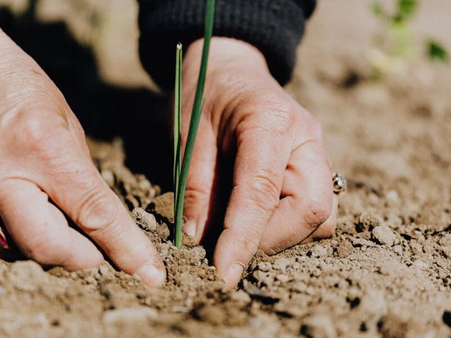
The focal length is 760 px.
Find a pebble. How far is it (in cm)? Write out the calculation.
Position in the image: (129, 314)
Opposite edges: (102, 317), (156, 312)
Span in the image = √((156 - 102)² + (317 - 312)²) = 54 px
Actual span ≈ 2.4 cm
Distance = focal length · actual span / span in the image = 760 · 2.4 / 54 = 33.8 cm
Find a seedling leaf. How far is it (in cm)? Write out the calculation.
Position in the image: (177, 124)
Opposite edges: (175, 215), (180, 43)
Span in the image = √((180 - 175)² + (215 - 43)²) = 172 px
Actual span ≈ 8.7 cm
Distance = focal length · actual span / span in the image = 760 · 8.7 / 172 = 38.4 cm
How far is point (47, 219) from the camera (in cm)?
35.0
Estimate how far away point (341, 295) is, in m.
0.352
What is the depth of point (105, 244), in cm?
36.6
